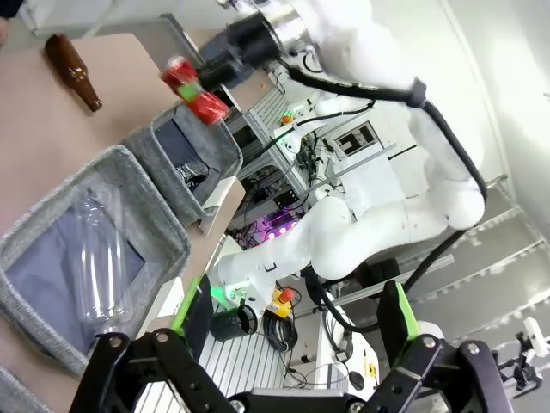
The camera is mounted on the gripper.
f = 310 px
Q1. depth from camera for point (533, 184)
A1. about 2317 millimeters

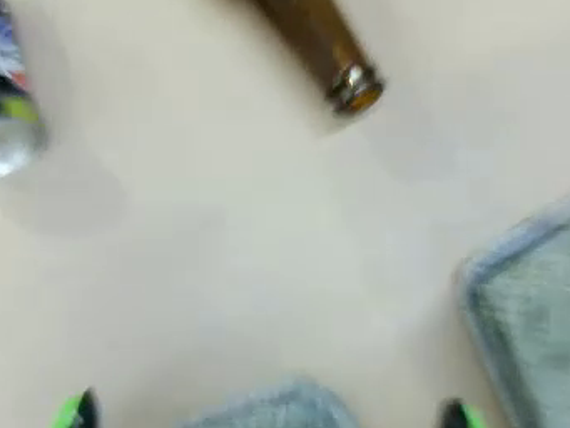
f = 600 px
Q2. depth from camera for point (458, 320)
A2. about 273 millimeters

